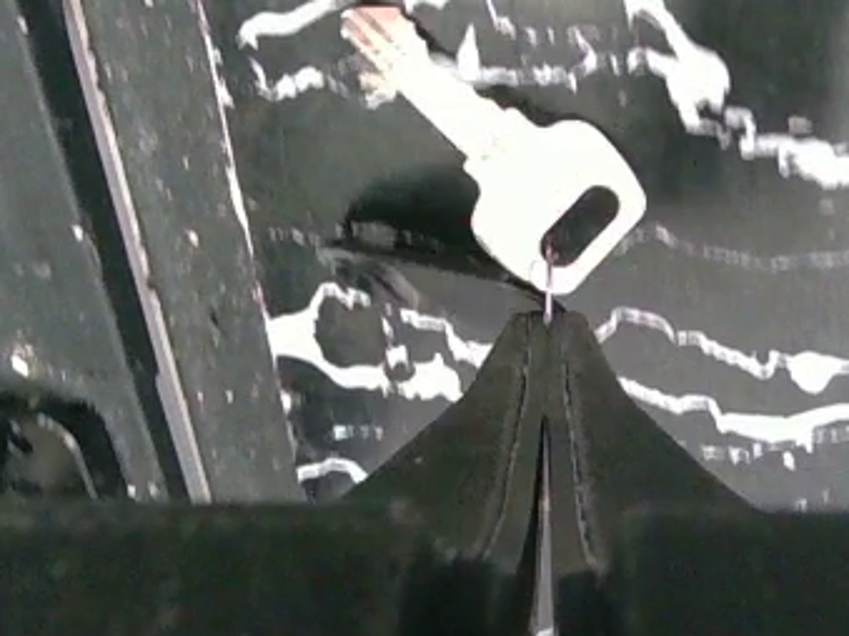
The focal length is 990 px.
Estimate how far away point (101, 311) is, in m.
0.21
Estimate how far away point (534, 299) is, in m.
0.17
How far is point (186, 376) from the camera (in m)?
0.22
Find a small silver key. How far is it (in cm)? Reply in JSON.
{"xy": [532, 171], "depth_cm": 15.5}
